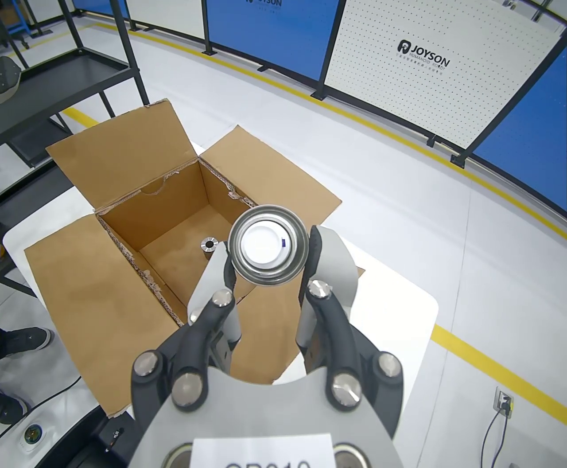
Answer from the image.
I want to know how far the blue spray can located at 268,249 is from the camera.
The camera is 0.11 m from the blue spray can located at 268,249.
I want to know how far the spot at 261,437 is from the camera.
The camera is 0.05 m from the spot at 261,437.
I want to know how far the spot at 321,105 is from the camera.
The camera is 2.17 m from the spot at 321,105.
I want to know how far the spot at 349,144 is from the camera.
The camera is 1.87 m from the spot at 349,144.
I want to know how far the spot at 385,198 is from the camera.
The camera is 1.55 m from the spot at 385,198.
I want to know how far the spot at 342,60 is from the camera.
The camera is 1.94 m from the spot at 342,60.
